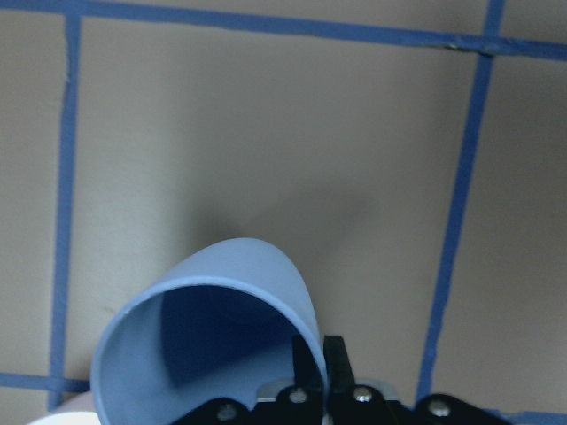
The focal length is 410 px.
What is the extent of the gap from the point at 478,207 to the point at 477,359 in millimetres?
100

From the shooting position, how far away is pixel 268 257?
7.53 inches

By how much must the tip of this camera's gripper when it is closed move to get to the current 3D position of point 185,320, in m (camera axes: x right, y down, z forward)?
(-0.063, -0.004, 0.044)

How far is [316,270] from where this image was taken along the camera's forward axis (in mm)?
254

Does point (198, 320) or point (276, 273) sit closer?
point (276, 273)

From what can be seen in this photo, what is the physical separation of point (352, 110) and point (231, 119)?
0.233 ft

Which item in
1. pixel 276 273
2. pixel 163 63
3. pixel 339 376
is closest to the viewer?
pixel 339 376

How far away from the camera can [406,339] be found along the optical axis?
0.262 m

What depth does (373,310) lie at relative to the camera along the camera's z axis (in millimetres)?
259

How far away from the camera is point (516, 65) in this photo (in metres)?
0.239

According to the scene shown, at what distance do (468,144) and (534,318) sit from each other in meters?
0.121

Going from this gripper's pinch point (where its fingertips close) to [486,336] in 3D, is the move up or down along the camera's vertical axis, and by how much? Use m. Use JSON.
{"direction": "down", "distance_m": 0.022}

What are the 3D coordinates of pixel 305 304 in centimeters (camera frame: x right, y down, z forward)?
(0.7, 3.5, 15.5)

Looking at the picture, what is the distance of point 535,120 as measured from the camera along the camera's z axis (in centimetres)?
24.4

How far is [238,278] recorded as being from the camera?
0.411 ft

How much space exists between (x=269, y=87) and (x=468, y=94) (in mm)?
117

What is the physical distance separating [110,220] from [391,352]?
19.5 cm

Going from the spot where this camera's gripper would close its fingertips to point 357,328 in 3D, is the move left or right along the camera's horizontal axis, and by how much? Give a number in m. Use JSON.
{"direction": "right", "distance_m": 0.033}

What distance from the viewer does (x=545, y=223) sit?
253mm

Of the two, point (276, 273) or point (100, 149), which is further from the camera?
point (100, 149)

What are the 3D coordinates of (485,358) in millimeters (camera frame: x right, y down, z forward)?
(128, 95, 265)

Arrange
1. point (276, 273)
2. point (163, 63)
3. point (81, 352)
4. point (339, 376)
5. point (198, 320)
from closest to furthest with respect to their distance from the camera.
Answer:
point (339, 376)
point (276, 273)
point (198, 320)
point (163, 63)
point (81, 352)

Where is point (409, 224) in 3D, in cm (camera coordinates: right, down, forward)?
(7.5, 0.8, 25.1)

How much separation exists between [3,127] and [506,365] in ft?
1.129

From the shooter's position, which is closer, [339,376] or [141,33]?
[339,376]

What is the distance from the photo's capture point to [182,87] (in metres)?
0.238

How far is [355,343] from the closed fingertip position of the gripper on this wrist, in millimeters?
109
